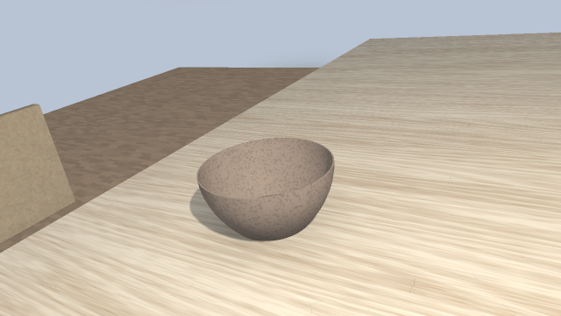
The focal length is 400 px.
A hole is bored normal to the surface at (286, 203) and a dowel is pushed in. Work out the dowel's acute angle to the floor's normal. 83°
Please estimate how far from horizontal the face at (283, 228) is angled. 60°
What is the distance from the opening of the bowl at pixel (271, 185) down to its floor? 5.1 cm
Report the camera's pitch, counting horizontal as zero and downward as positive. 24°
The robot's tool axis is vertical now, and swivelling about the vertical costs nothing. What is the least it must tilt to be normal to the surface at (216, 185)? 68°
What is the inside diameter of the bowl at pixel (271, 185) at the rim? 11.5 cm
